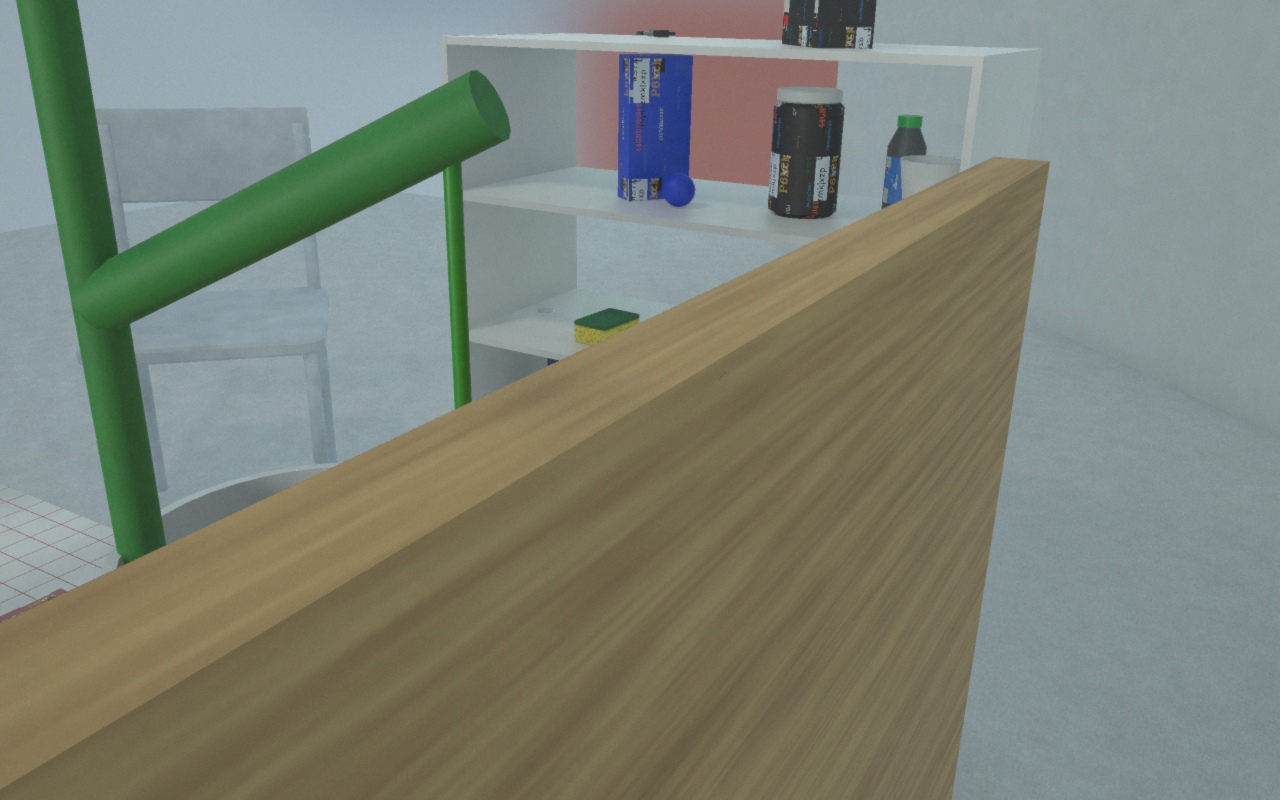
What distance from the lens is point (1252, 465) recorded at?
2.63m

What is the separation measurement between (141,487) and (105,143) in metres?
2.18

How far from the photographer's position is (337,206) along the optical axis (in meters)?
0.20

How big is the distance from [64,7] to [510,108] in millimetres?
1350

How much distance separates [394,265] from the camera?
4.47 metres

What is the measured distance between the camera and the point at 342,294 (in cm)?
401.9

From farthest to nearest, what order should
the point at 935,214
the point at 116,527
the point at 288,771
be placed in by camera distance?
the point at 935,214 → the point at 116,527 → the point at 288,771

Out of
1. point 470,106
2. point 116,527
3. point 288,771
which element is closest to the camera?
point 288,771

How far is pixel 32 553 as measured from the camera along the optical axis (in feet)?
2.40

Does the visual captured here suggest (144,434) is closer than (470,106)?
No

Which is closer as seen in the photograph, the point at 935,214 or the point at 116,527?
the point at 116,527

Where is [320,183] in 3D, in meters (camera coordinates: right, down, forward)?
(-0.060, -0.041, 0.196)

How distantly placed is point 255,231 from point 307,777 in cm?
13.3

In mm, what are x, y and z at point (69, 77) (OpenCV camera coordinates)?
(-112, -63, 204)

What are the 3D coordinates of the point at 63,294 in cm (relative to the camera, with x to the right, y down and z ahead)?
(-219.2, -40.1, 395.1)

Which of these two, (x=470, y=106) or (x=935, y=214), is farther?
(x=935, y=214)

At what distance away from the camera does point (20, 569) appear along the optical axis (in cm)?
71.1

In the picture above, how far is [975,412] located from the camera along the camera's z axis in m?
0.35

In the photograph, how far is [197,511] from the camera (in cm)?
26.9

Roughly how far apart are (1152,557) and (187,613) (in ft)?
7.83

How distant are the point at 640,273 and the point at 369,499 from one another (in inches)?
170.75

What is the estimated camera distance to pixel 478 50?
1418 mm

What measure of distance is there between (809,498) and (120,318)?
14.9 centimetres
